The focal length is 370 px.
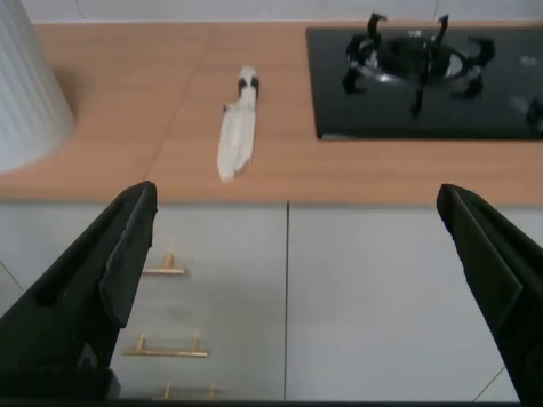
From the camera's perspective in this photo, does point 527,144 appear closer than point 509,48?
Yes

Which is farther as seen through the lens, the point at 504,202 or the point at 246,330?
the point at 246,330

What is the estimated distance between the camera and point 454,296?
61.9 cm

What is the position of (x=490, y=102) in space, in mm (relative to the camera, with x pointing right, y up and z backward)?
(306, 141, -515)

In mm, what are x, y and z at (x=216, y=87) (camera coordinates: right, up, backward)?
(-81, 172, -551)

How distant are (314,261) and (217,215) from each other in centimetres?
16.9

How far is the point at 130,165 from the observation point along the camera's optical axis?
428 mm

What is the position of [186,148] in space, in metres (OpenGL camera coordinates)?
(-0.101, 0.066, -0.443)

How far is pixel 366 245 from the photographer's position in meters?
0.526

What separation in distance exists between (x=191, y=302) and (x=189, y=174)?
1.032ft

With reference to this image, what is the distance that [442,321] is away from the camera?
66.6 cm

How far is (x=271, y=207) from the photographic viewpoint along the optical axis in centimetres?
46.7

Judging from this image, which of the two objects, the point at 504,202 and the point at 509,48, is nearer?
the point at 504,202

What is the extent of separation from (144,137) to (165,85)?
0.139 meters

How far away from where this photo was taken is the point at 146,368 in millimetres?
773

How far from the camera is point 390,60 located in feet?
1.970

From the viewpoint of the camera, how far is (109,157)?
1.449 feet

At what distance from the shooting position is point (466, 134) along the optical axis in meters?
0.465

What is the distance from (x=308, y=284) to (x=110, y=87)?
43.1 centimetres

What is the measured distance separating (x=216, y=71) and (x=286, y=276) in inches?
13.53

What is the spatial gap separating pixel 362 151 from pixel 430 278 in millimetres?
269
